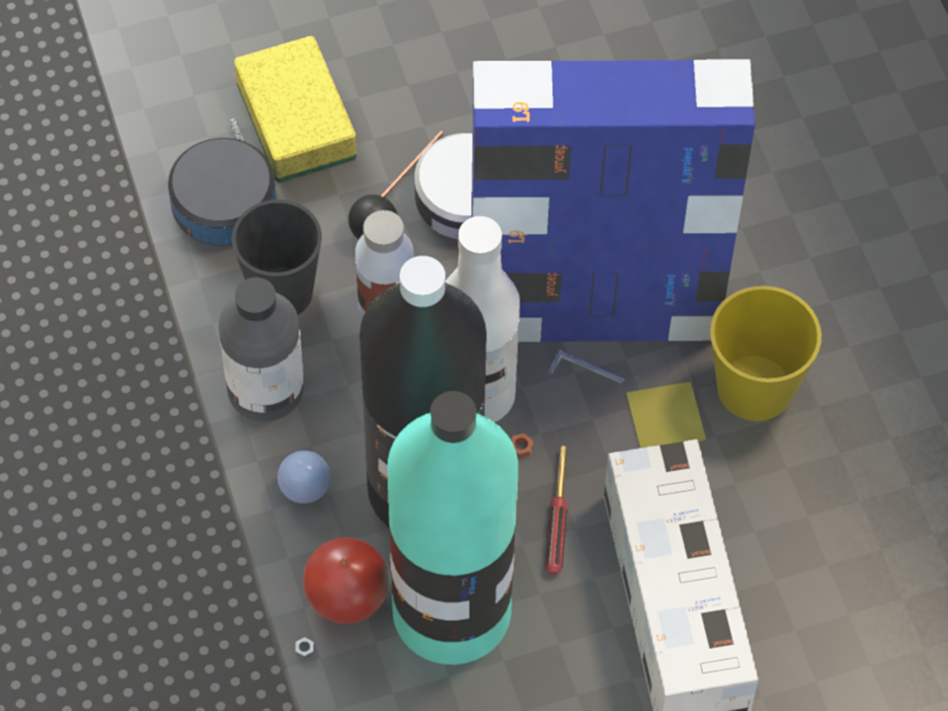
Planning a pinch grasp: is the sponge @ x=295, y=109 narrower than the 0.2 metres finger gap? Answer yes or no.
Yes.
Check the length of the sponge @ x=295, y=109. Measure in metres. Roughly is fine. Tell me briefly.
Roughly 0.1 metres.
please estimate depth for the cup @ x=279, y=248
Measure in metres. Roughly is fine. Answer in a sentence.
The cup @ x=279, y=248 sits about 2.2 metres away.
